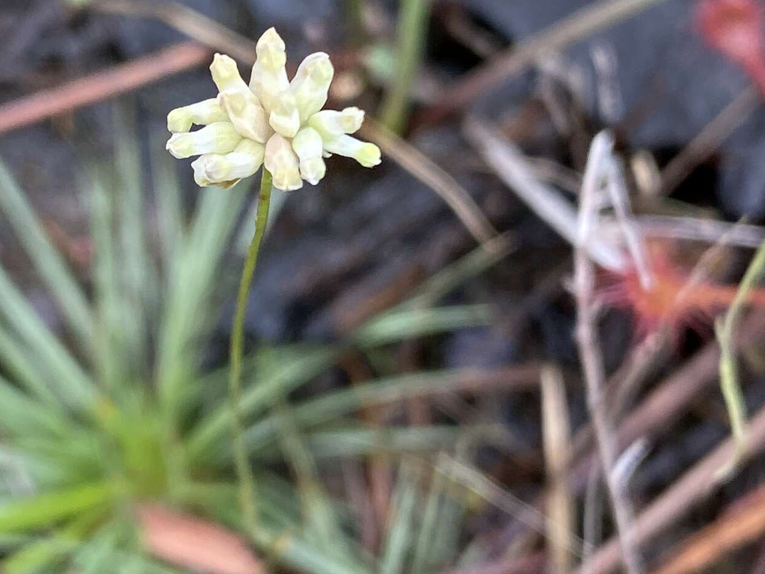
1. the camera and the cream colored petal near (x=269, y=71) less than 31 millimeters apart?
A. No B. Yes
A.
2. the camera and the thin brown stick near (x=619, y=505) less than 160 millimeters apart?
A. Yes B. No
A.
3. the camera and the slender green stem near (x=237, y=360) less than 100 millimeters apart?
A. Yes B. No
A.
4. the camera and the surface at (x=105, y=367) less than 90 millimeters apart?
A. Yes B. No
B.
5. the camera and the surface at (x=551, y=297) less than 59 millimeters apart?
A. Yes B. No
B.
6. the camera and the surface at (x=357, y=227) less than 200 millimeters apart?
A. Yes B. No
A.
